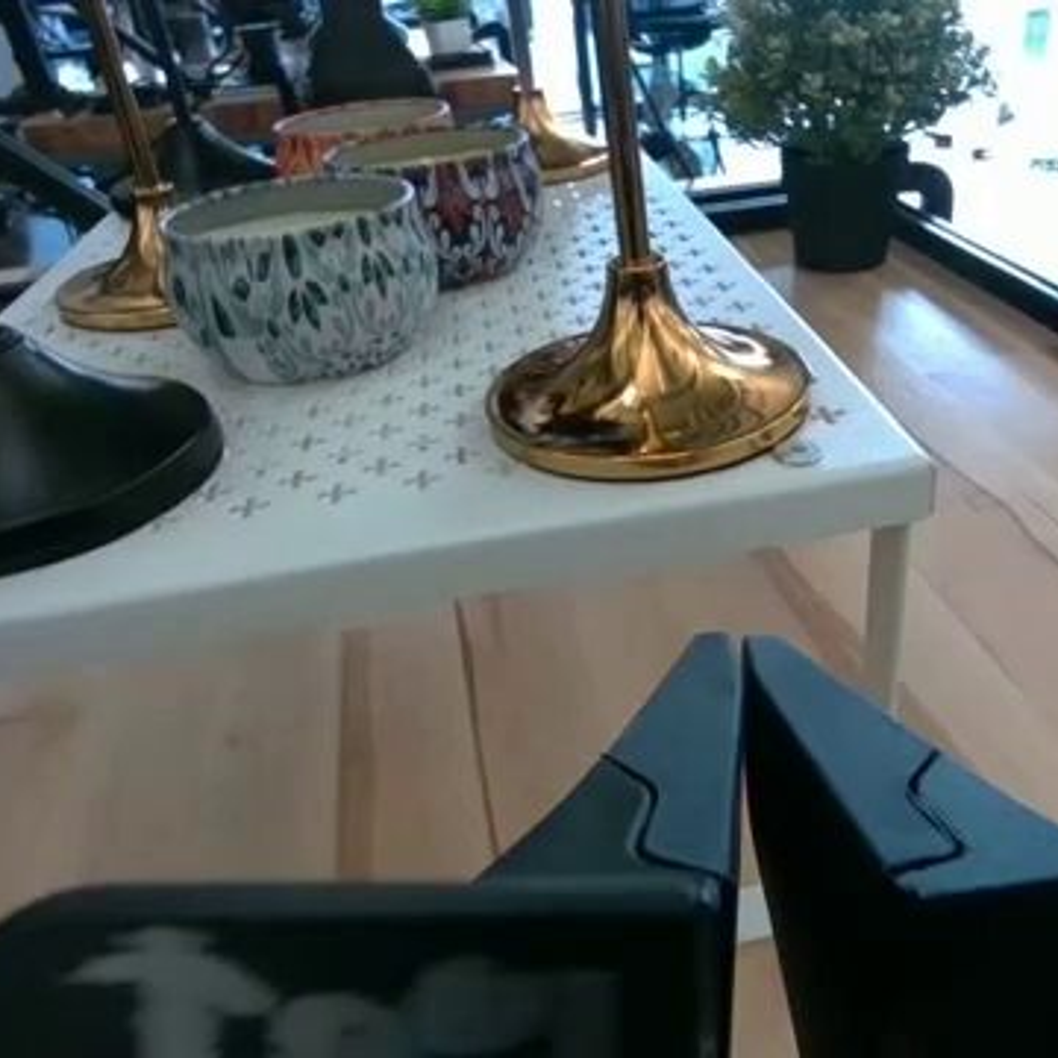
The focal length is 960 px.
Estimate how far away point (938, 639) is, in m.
0.34
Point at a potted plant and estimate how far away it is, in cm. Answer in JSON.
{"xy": [841, 72], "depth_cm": 55.6}
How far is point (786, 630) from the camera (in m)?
0.35
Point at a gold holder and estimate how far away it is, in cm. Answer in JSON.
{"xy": [113, 298], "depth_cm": 25.9}
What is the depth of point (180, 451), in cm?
17.5
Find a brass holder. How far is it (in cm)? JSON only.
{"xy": [653, 398], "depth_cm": 17.5}
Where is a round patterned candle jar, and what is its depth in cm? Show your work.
Location: (301, 254)
Edges: (173, 294), (436, 265)
Span in the image = sqrt((436 - 173)^2 + (294 - 265)^2) = 265 px
True span: about 5.5 cm
Distance = focal length * true span / span in the image = 960 * 5.5 / 265 = 19.9 cm
